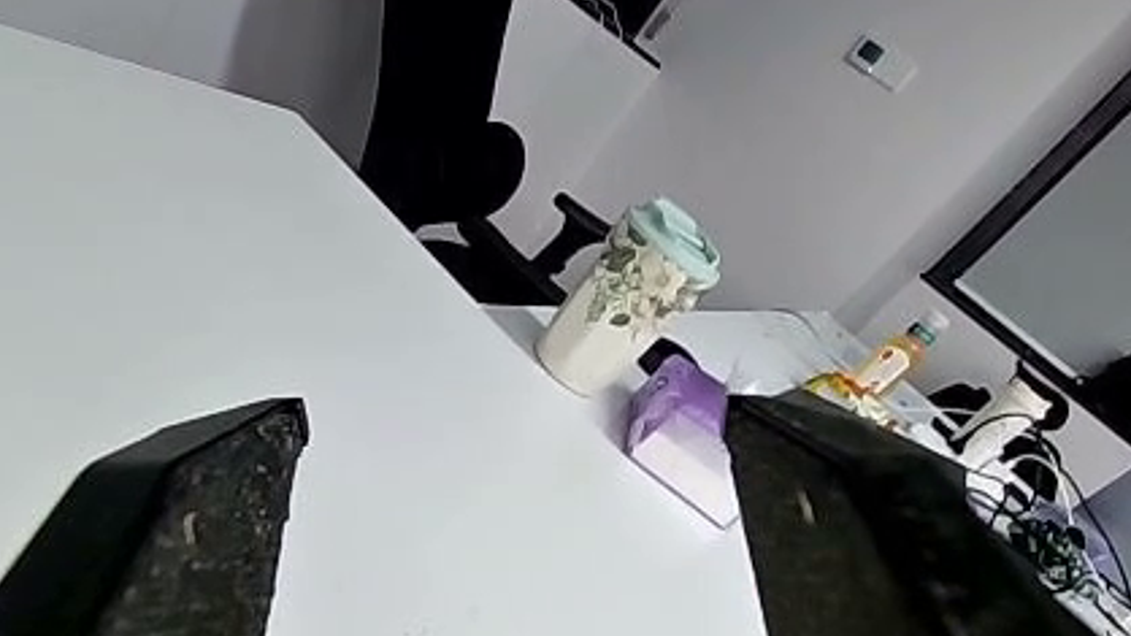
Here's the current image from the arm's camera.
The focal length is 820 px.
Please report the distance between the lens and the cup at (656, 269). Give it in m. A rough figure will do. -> 0.58 m.
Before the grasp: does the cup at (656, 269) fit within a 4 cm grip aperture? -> No.
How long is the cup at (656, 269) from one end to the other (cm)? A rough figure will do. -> 16 cm.
